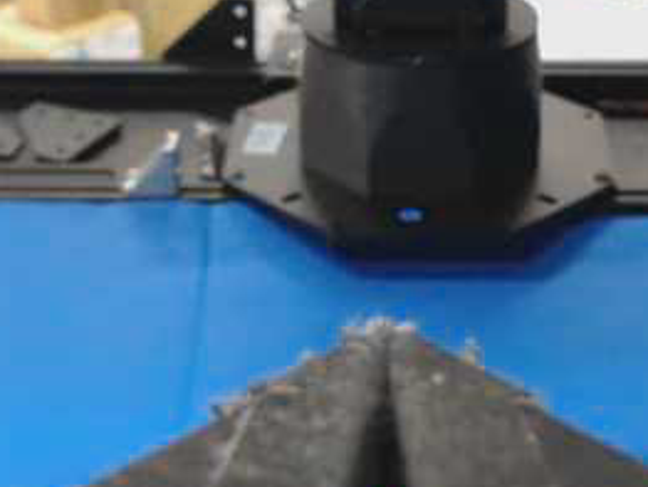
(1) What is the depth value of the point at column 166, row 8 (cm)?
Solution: 242.4 centimeters
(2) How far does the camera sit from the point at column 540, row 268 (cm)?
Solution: 76.5 centimeters
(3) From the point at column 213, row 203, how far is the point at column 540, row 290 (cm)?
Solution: 17.7 centimeters
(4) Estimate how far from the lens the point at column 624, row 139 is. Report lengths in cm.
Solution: 89.4 centimeters
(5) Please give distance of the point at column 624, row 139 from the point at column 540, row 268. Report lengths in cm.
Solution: 16.0 centimeters
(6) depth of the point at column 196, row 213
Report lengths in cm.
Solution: 81.4 centimeters
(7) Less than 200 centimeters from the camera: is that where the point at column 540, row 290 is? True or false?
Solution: True
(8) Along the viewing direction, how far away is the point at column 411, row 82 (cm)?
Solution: 74.4 centimeters
